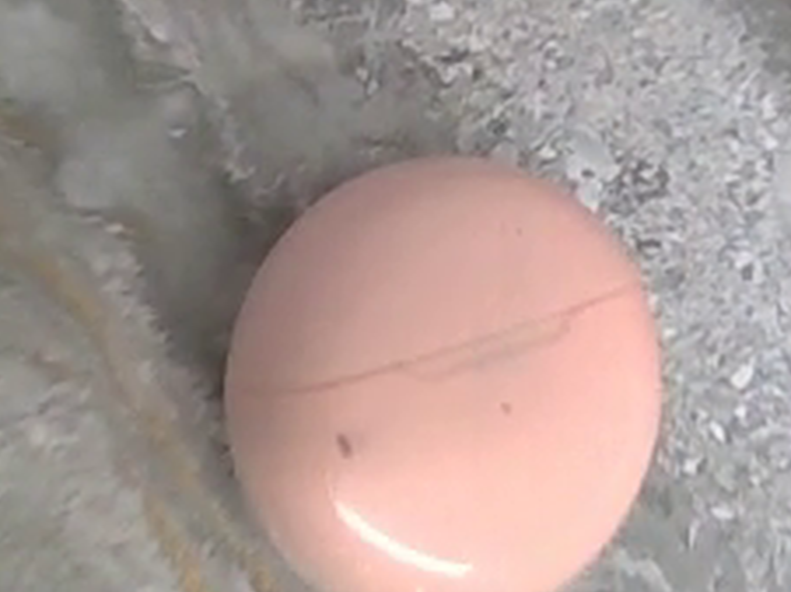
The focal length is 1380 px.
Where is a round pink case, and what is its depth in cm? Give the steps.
Location: (442, 383)
Edges: (225, 394), (659, 394)
Size in the image = 659 - 225 = 434 px
True size ≈ 4.6 cm
Distance from the camera = focal length × true size / size in the image = 1380 × 4.6 / 434 = 14.6 cm
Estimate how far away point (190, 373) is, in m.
0.150
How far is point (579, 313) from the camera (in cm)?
13.9
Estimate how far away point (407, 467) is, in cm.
13.2
